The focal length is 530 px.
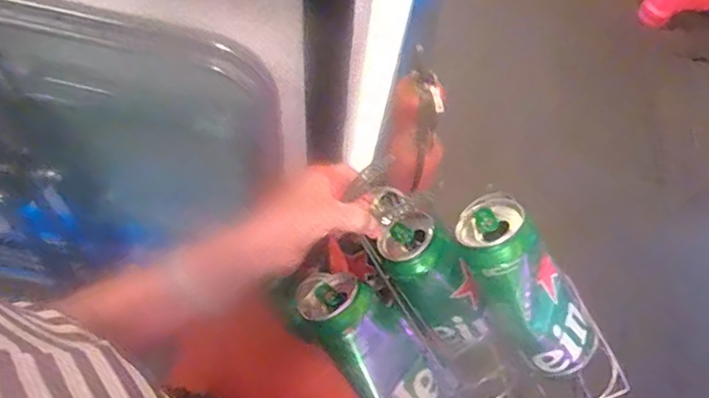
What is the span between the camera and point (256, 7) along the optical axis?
745mm

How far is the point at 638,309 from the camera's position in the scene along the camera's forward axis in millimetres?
2163

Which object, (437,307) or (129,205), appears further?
(129,205)

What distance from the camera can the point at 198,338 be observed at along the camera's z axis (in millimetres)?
558

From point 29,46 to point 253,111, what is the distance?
1.229 feet

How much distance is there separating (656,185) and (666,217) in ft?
0.581

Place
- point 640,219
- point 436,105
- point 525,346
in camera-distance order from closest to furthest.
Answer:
point 525,346, point 436,105, point 640,219

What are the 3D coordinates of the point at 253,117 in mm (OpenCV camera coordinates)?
(-186, -151, 967)

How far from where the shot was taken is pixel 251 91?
91.4 centimetres

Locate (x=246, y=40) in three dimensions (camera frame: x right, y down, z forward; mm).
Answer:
(-165, -244, 805)

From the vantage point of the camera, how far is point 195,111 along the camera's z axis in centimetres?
93.7

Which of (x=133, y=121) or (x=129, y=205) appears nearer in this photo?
(x=133, y=121)

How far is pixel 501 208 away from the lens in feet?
1.419

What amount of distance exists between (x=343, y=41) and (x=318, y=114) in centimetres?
14.5

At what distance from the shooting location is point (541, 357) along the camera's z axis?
1.469ft

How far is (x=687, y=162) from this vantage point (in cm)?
234.4

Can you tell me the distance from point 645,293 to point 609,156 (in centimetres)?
75.7

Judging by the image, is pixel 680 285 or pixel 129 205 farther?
pixel 680 285

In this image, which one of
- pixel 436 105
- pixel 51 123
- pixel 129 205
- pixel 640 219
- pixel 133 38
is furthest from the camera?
pixel 640 219

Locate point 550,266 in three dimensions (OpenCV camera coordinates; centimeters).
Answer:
(17.3, 6.0, 46.3)

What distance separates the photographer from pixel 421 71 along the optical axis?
1.535 meters

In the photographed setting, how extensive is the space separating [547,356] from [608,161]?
245.9 centimetres

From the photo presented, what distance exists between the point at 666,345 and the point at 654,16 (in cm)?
152.0
